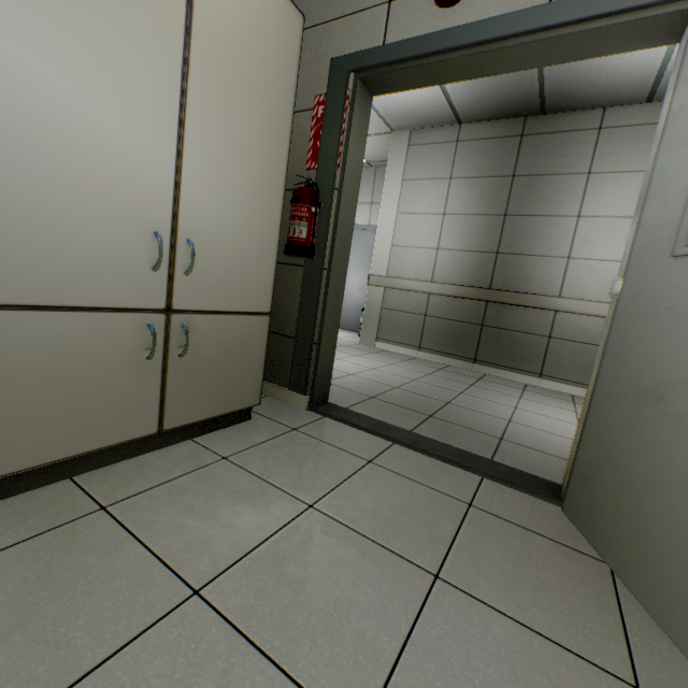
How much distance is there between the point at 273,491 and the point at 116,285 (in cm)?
98

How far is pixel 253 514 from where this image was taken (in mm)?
1240

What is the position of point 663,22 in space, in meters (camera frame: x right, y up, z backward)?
(1.27, 1.28, -1.36)

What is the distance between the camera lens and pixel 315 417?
224 centimetres

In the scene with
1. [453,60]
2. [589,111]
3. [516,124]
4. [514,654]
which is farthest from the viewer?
[516,124]

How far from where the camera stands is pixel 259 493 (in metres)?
1.36

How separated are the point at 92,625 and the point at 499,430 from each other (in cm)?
243

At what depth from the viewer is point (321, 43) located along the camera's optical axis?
213cm

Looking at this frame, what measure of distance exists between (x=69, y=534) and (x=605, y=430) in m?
1.87

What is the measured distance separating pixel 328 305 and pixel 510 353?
3.30 m

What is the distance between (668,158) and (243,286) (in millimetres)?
1775

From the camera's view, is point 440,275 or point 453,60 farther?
point 440,275

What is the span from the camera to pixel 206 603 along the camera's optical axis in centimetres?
88

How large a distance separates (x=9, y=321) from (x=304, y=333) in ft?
4.85

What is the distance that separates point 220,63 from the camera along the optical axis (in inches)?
54.6

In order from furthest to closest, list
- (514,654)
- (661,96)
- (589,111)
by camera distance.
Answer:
(589,111) → (661,96) → (514,654)

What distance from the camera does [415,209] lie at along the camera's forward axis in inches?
202

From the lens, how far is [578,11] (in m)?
1.45

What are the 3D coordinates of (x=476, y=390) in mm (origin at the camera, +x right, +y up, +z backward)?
(1410, -496, -3652)

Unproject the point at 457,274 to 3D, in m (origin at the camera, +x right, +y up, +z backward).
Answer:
(1.61, 0.98, -4.87)

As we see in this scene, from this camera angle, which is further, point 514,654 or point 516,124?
point 516,124

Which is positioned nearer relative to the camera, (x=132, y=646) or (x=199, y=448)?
(x=132, y=646)

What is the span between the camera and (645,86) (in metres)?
3.47
